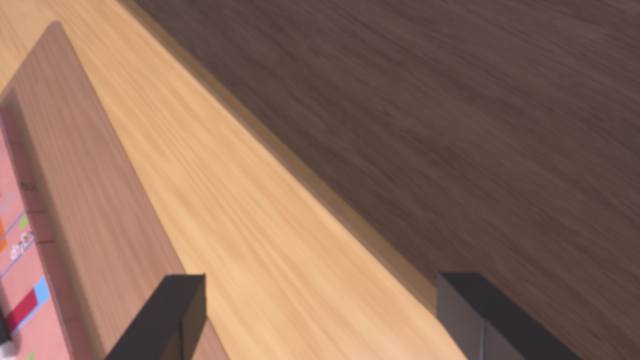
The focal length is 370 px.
the 3d offset from hand to the spot at (181,185) in hand frame
(Unit: centimeters)
Left 6.4cm, up 1.5cm and forward 8.3cm.
sideways offset the book at (18,274) vs gripper
(Unit: centimeters)
Left 17.2cm.
Forward distance along the gripper's pointing direction, fingertips to the book at (18,274)? (Unit: centimeters)
~11.1cm.
Is 16cm more than the distance from the fingertips to the spot at (216,300)? Answer yes or no.
Yes.
